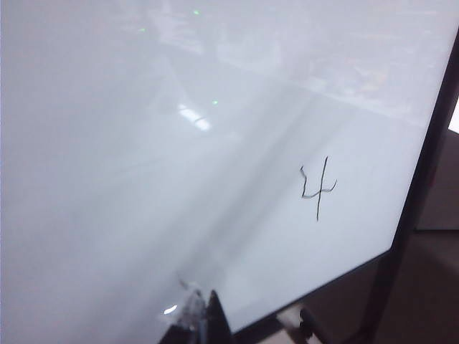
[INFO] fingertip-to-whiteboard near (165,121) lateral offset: left 6.2 centimeters
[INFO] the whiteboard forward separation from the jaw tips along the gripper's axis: 23.7 centimeters
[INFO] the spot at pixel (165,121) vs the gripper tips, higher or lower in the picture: higher
